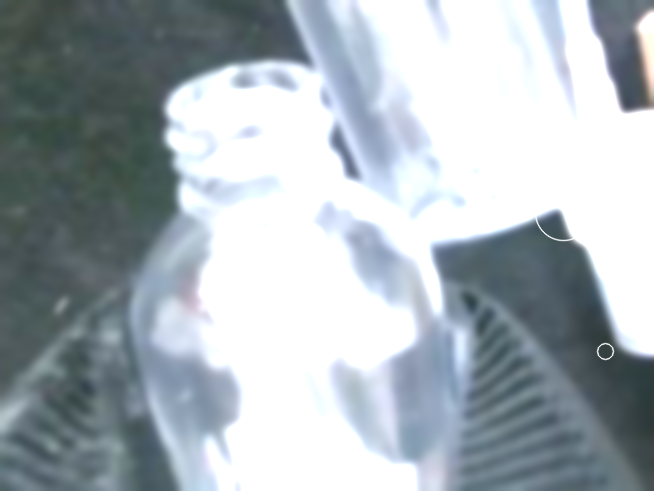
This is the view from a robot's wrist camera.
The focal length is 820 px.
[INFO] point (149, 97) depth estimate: 15 cm.
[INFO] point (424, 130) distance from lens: 13 cm.
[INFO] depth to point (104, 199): 15 cm.
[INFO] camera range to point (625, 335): 15 cm.
